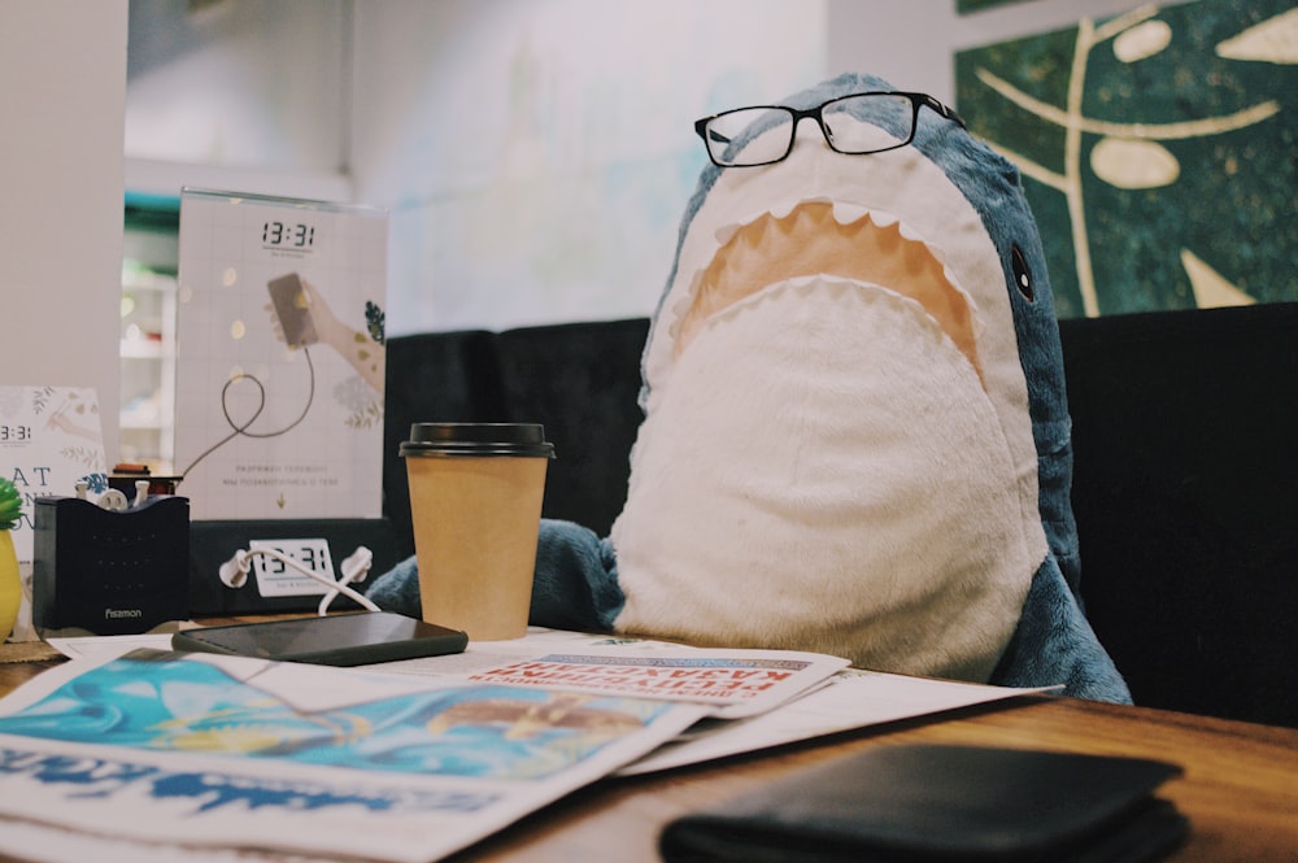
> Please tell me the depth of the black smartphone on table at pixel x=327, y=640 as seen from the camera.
87 cm
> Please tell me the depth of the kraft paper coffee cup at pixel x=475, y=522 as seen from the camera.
93 cm
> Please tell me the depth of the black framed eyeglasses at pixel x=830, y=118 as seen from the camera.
105 cm
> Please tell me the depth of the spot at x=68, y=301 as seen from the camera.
113 cm
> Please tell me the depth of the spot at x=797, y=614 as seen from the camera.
95 cm
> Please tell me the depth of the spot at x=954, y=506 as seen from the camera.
95 cm
